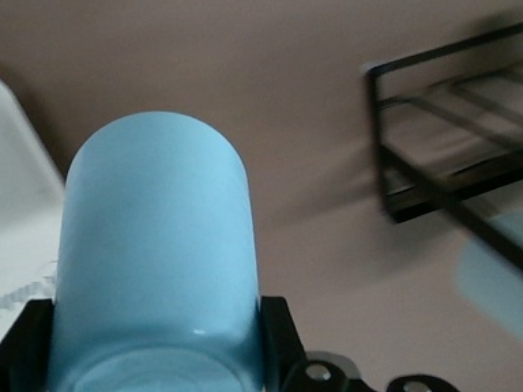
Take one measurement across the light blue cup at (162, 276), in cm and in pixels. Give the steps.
Real span ≈ 5.8 cm
Opposite edges: (57, 276), (256, 276)
Apparent span = 256 - 57 = 199 px
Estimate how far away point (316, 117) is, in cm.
37.9
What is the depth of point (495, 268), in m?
0.327
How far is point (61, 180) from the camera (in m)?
0.352
